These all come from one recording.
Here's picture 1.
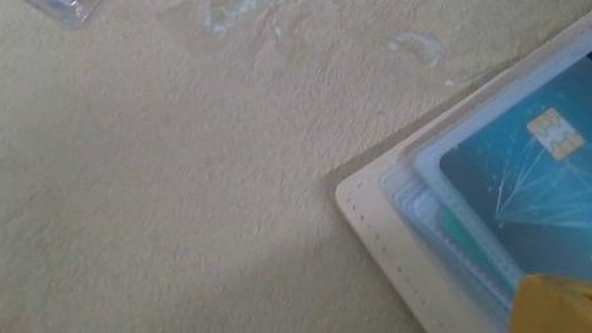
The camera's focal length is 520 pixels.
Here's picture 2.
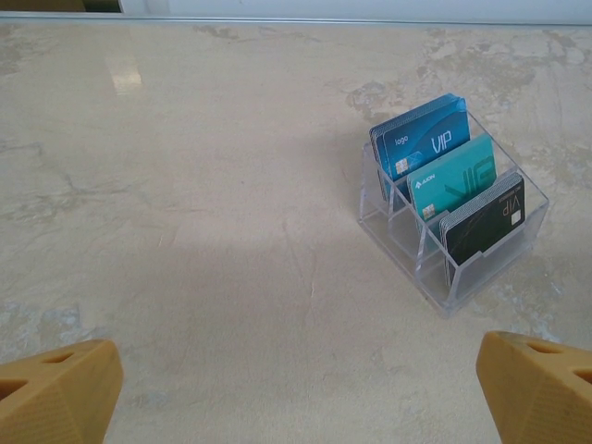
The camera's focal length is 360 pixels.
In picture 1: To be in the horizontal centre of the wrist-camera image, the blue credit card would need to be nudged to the left.
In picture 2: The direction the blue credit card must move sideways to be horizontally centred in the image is left.
